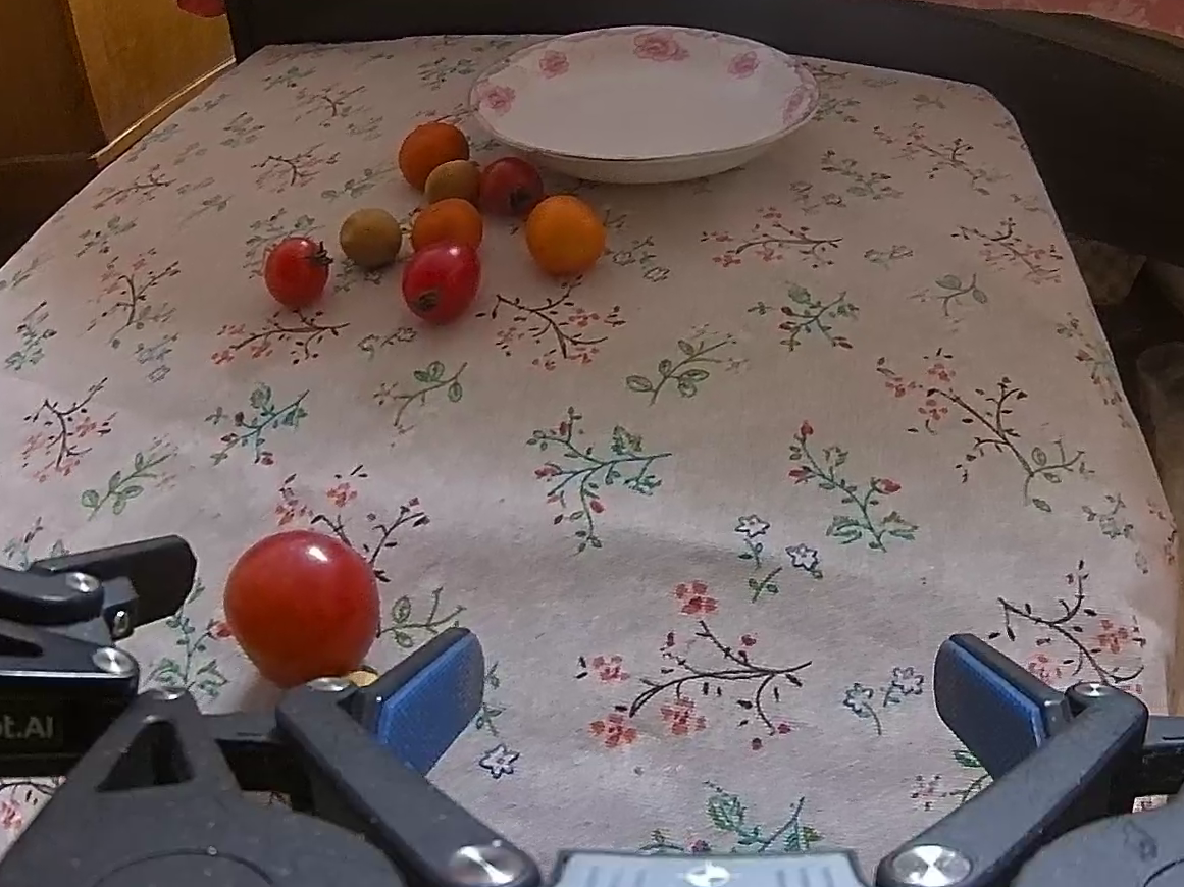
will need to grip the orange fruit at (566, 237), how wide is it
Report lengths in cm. around 3.1 cm
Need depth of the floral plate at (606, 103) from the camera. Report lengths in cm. around 39.6 cm
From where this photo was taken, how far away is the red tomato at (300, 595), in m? around 0.170 m
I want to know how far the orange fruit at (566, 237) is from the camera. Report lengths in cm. around 29.1 cm
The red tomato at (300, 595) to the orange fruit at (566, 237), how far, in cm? around 17.9 cm
